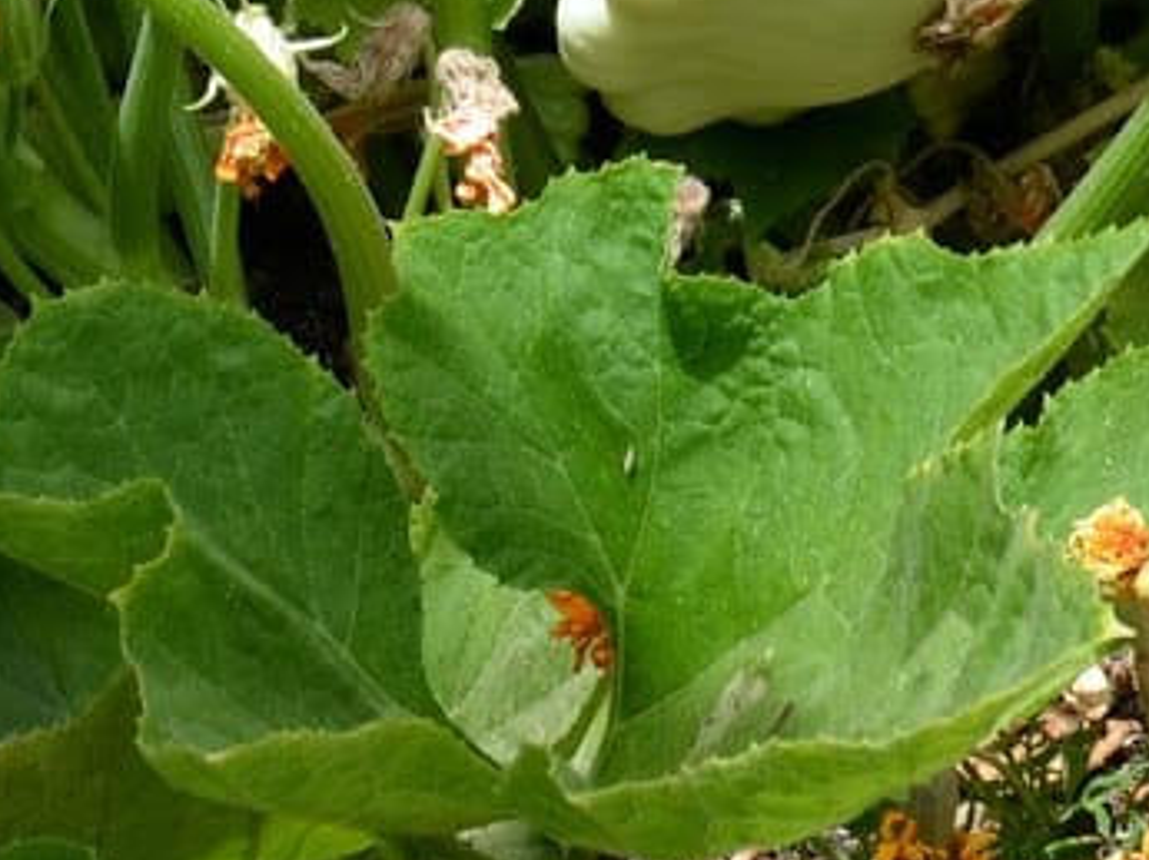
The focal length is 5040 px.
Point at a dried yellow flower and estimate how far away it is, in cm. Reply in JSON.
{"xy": [473, 127], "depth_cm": 115.8}
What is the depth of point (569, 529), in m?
1.066
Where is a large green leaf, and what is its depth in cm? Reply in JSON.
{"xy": [765, 496], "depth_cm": 107.1}
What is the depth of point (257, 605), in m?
1.037
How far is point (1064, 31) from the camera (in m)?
1.291
